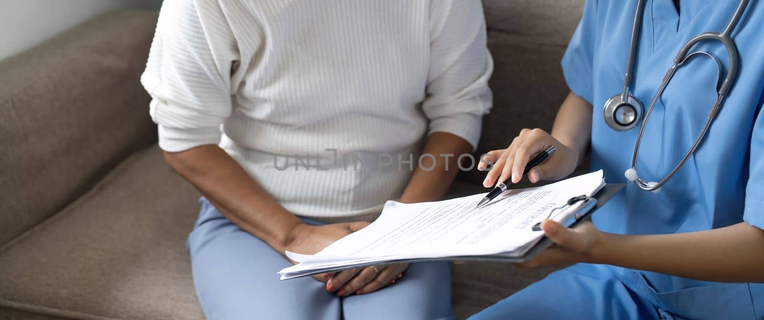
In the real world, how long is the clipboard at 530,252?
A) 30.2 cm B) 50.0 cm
A
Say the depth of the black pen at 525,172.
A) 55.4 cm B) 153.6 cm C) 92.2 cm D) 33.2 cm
C
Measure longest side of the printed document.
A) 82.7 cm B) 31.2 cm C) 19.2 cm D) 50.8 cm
B
